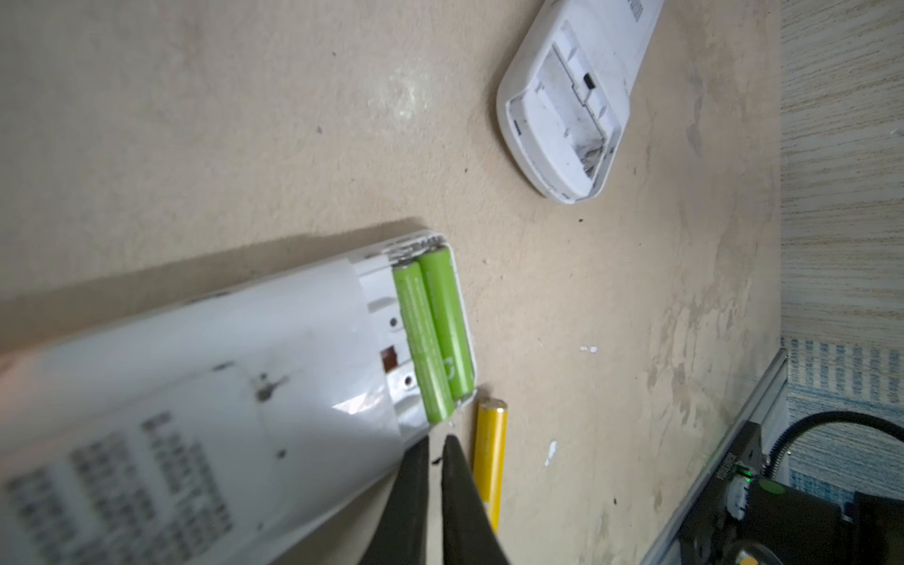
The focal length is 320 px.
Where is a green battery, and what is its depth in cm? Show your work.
Pixel: (409, 279)
Edges: (404, 265), (442, 420)
Size in pixels = √((442 − 404)² + (420 − 265)²) = 160 px
Actual size ≈ 4.1 cm
Distance = focal length × actual size ÷ size in pixels = 320 × 4.1 ÷ 160 = 8.2 cm
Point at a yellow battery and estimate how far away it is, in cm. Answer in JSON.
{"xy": [491, 407], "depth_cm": 11.1}
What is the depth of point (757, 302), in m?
0.355
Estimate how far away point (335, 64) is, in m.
0.085
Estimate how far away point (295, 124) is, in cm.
8.0
